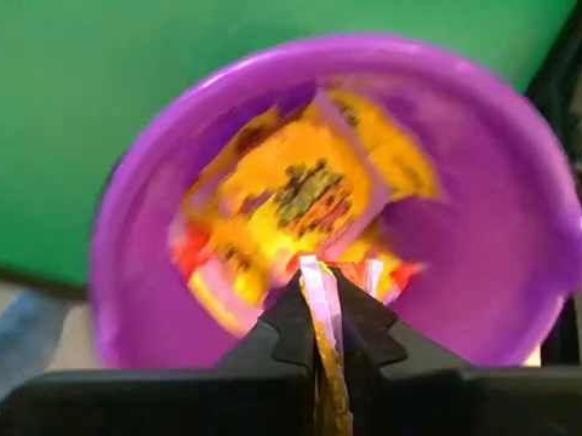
Distance of point 102,247 from the lens?
a: 75 millimeters b: 121 millimeters

b

In this picture, how far from the camera is point 581,112?
a: 76 millimeters b: 216 millimeters c: 128 millimeters d: 364 millimeters

b

Where along the depth axis is point 29,270, counting from the camera?
a: 270 millimeters b: 140 millimeters c: 73 millimeters d: 38 millimeters

a

